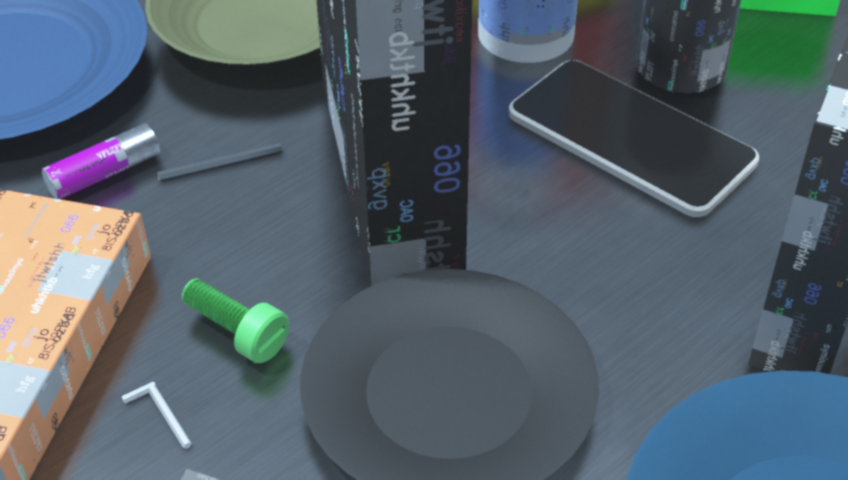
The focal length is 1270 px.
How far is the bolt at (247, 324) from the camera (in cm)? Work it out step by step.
True span: about 6.4 cm
Endpoints: (185, 287), (282, 345)
Span in the image = sqrt((282 - 185)^2 + (345 - 287)^2) = 113 px
Distance = focal length * true span / span in the image = 1270 * 6.4 / 113 = 71.9 cm
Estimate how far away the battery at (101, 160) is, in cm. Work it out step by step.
True span: about 7.2 cm
Endpoints: (47, 185), (155, 136)
Span in the image = sqrt((155 - 47)^2 + (185 - 136)^2) = 119 px
Distance = focal length * true span / span in the image = 1270 * 7.2 / 119 = 76.8 cm
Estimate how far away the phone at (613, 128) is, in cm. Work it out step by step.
True span: about 15.1 cm
Endpoints: (531, 87), (734, 188)
Span in the image = sqrt((734 - 531)^2 + (188 - 87)^2) = 227 px
Distance = focal length * true span / span in the image = 1270 * 15.1 / 227 = 84.5 cm
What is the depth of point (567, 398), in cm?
65.6
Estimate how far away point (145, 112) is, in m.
0.838
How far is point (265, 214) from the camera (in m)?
0.770
